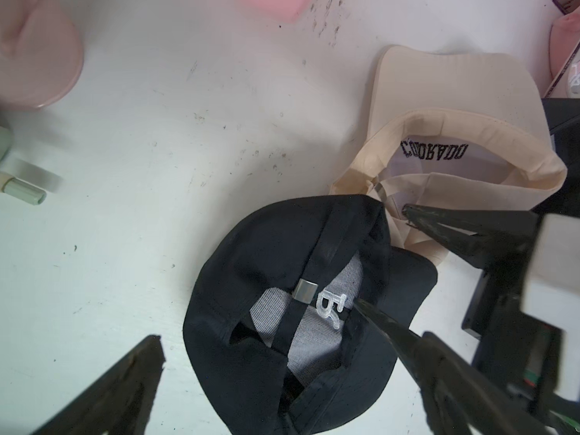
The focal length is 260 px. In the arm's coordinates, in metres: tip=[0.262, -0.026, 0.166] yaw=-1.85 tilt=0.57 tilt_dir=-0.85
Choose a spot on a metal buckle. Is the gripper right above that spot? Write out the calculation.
Metal buckle: pixel (304, 292)
Spot straight below the gripper: (246, 272)
Gap right in the picture ≈ 0.047 m
Gap up in the picture ≈ -0.020 m
Picture right, in the arm's axes = (cos(yaw), sin(yaw)) = (cos(-1.85), sin(-1.85)) = (-0.276, -0.961)
Picture up, in the arm's axes = (-sin(yaw), cos(yaw)) = (0.961, -0.276)
Move = gap right × picture right + gap up × picture up = 0.047 × (-0.276, -0.961) + (-0.020) × (0.961, -0.276) = (-0.032, -0.040) m
Target = tip + move = (0.262, -0.026) + (-0.032, -0.040) = (0.230, -0.066) m
Distance to move = √((-0.032)² + (-0.040)²) = 0.051 m
Lined up (within 0.02 m)? 0.051 ≥ 0.02, so no
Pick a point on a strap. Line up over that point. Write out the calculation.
Strap: pixel (325, 247)
Spot straight below the gripper: (246, 272)
Gap right in the picture ≈ 0.058 m
Gap up in the picture ≈ 0.017 m
Picture right, in the arm's axes = (cos(yaw), sin(yaw)) = (cos(-1.85), sin(-1.85)) = (-0.276, -0.961)
Picture up, in the arm's axes = (-sin(yaw), cos(yaw)) = (0.961, -0.276)
Move = gap right × picture right + gap up × picture up = 0.058 × (-0.276, -0.961) + 0.017 × (0.961, -0.276) = (0.000, -0.060) m
Target = tip + move = (0.262, -0.026) + (0.000, -0.060) = (0.262, -0.086) m
Distance to move = √(0.000² + (-0.060)²) = 0.060 m
Lined up to begin with (within 0.02 m)? 0.060 ≥ 0.02, so no
